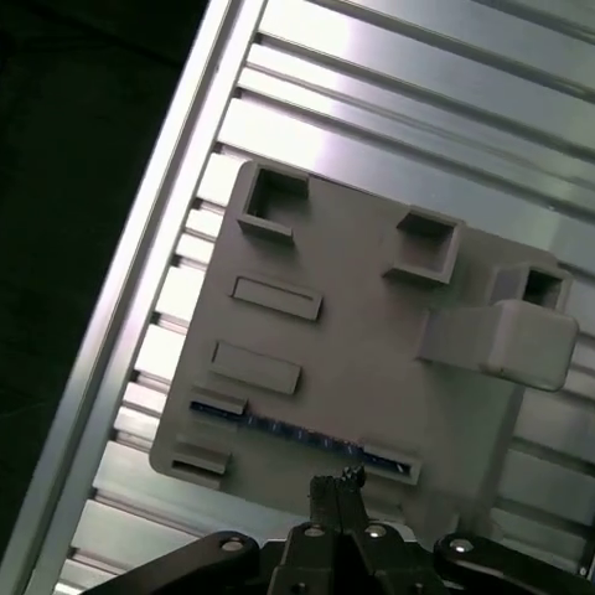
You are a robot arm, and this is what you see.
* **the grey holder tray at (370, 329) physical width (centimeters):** 21.3
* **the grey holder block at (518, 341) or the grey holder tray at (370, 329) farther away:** grey holder tray
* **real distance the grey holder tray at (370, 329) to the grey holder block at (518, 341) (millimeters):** 142
